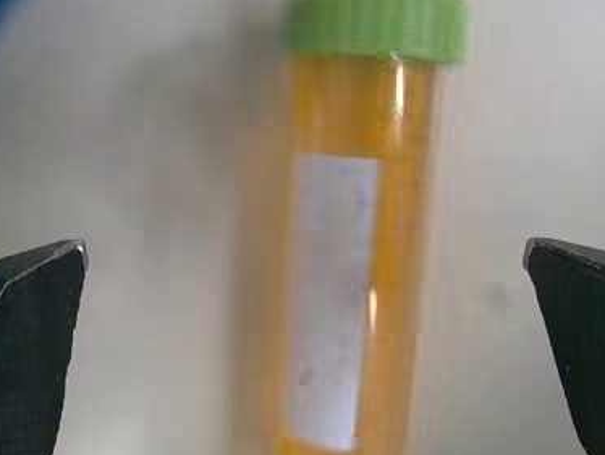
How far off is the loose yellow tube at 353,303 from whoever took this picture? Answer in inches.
4.8 in
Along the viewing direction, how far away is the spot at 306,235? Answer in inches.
4.9 in
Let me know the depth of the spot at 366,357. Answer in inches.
4.9 in
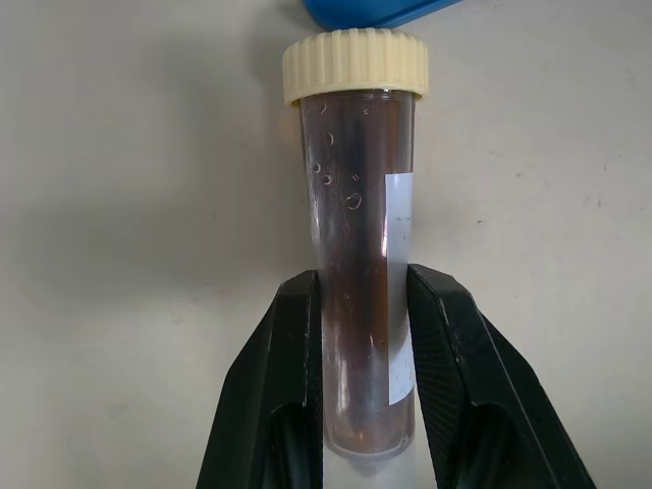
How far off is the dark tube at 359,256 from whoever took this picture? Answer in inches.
3.5 in
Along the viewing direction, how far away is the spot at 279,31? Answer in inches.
4.2 in
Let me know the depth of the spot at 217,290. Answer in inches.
4.8 in
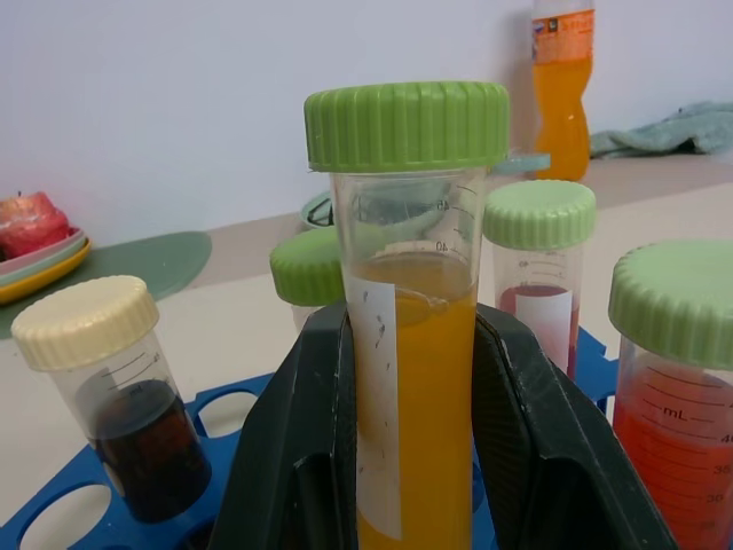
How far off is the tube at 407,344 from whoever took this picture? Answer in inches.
3.0 in
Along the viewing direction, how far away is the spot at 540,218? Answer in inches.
5.1 in
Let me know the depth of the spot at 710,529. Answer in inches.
4.0 in
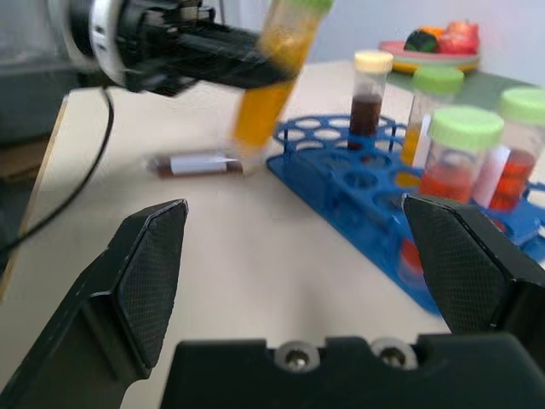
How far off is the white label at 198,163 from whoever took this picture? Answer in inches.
13.2 in
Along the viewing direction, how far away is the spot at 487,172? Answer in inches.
8.5 in
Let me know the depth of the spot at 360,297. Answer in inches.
8.4 in
